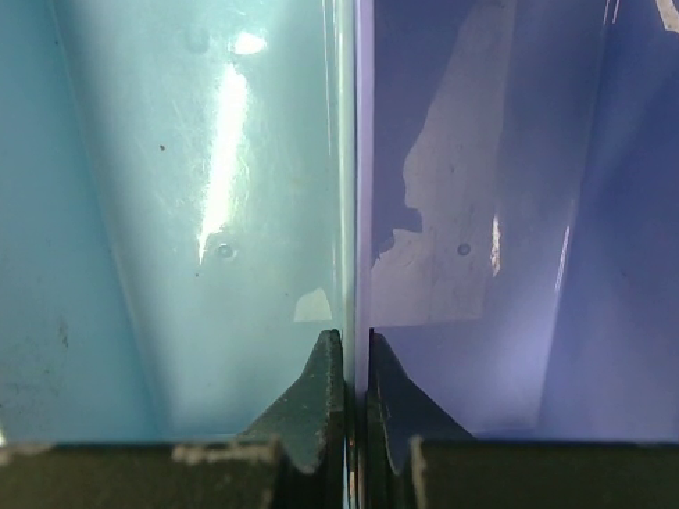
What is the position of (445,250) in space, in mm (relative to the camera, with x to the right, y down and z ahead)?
(34, -1, 176)

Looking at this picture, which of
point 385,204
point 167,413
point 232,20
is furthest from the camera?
point 167,413

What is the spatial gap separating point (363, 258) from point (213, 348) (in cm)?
11.6

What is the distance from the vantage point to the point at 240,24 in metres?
0.146

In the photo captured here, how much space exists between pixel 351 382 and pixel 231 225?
0.086m

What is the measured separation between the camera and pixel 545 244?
6.90 inches

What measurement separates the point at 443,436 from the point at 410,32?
0.361ft

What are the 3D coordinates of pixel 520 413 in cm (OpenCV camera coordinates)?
(7.1, 6.3, 20.8)

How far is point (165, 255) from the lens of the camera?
17.9cm

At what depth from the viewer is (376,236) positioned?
0.174 meters

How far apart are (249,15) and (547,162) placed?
0.095m

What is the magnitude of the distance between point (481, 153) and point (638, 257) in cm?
5.3

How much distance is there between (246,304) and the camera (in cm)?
18.7

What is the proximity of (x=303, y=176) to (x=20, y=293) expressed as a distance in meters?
0.082

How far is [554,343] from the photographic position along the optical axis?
19.2 cm

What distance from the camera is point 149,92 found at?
0.155 m

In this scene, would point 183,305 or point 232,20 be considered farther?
point 183,305

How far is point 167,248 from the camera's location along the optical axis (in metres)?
0.178

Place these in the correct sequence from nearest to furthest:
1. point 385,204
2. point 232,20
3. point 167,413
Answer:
point 232,20, point 385,204, point 167,413

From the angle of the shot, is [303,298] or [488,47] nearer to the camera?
[488,47]

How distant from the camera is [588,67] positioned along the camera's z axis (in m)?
0.150

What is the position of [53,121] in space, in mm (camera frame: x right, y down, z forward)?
(-77, -36, 150)

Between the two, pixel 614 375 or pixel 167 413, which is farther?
pixel 167 413
